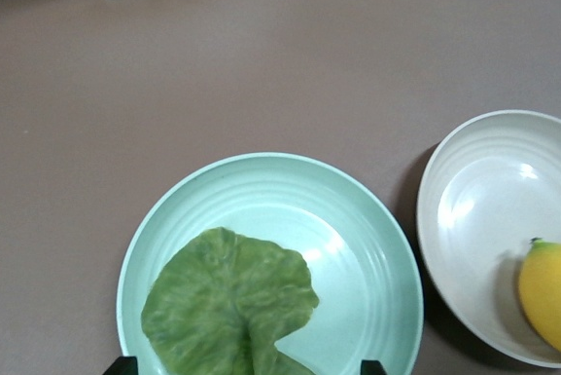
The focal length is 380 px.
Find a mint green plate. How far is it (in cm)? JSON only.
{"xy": [293, 201], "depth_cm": 28.3}
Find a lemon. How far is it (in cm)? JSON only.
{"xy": [549, 279], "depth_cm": 26.2}
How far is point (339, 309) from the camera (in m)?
0.273
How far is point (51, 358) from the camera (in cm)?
24.3
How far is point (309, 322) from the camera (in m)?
0.268
